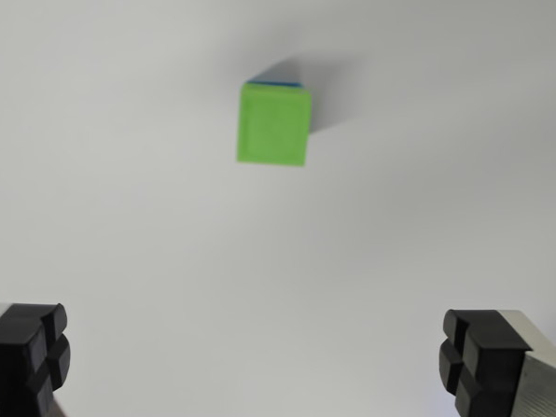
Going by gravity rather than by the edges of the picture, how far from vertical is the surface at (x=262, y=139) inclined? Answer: 89°
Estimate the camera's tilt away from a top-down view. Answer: 20°
